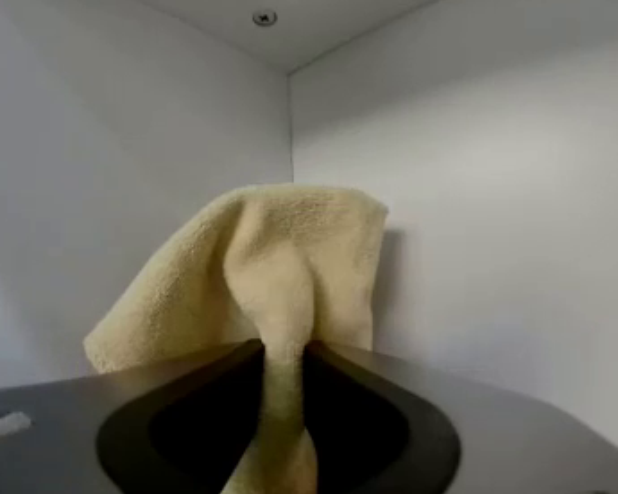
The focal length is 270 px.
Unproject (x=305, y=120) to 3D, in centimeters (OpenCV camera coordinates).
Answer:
(-0.2, -9.4, 18.7)

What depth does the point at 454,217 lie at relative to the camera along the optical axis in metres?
0.126

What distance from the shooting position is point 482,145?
0.113 meters

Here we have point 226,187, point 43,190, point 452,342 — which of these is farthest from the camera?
point 226,187

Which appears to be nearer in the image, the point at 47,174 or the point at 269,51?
the point at 47,174

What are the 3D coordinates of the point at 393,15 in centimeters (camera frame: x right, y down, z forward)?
(5.6, -14.4, 13.1)

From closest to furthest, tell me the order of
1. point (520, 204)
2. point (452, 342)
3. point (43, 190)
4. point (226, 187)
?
1. point (43, 190)
2. point (520, 204)
3. point (452, 342)
4. point (226, 187)

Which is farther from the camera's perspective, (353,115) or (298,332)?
(353,115)

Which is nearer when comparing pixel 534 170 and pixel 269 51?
pixel 534 170

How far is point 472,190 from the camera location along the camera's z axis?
11.9 cm

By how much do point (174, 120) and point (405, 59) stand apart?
0.138 m

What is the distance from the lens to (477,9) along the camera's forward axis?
101 mm

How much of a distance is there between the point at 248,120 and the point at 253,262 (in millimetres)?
109

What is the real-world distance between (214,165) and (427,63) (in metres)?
0.136

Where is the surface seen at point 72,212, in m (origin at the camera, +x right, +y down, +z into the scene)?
(-0.098, -0.012, 0.089)

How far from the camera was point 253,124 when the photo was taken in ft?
0.554

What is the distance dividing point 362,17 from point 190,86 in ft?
0.383

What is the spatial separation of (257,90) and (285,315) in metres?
0.157

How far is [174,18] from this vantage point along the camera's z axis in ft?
0.384

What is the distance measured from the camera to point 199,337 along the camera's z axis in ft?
0.328

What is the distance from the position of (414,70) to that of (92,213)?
0.597 ft

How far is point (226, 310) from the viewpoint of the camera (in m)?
0.106

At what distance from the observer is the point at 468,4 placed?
103mm
